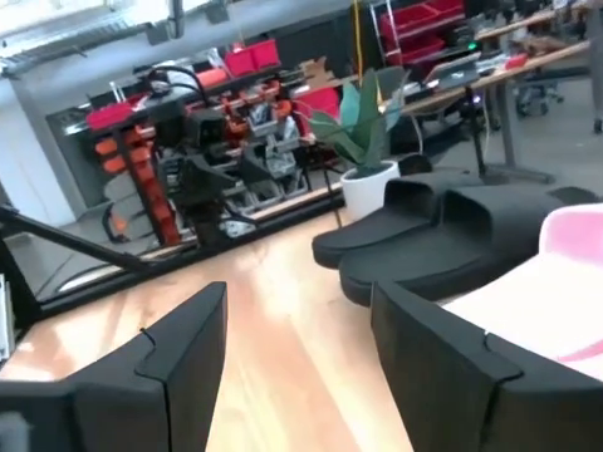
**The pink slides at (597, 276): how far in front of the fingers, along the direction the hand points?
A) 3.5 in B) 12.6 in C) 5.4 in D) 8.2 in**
C) 5.4 in

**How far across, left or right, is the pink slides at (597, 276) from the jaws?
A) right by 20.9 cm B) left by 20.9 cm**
A) right by 20.9 cm

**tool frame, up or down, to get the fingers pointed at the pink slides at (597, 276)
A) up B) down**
B) down

